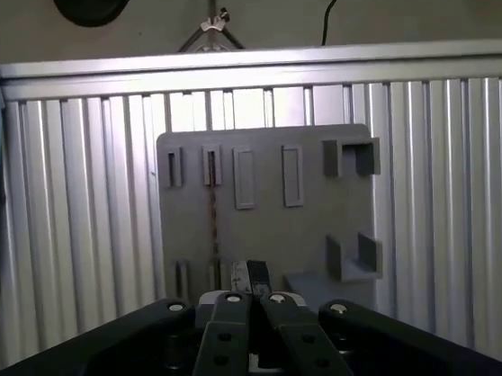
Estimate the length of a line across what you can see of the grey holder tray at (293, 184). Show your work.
Real size ≈ 20.6 cm
Edges: (161, 218), (371, 214)
Size in the image = √((371 - 161)² + (218 - 214)²) = 210 px
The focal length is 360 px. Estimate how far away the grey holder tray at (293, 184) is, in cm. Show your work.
Depth = focal length · real size / size in the image = 360 · 20.6 / 210 = 35.3 cm
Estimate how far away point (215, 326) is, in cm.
9.9
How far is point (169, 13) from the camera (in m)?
1.137
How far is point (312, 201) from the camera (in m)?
0.346
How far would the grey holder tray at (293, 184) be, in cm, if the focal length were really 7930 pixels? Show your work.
Depth = focal length · real size / size in the image = 7930 · 20.6 / 210 = 777.9 cm
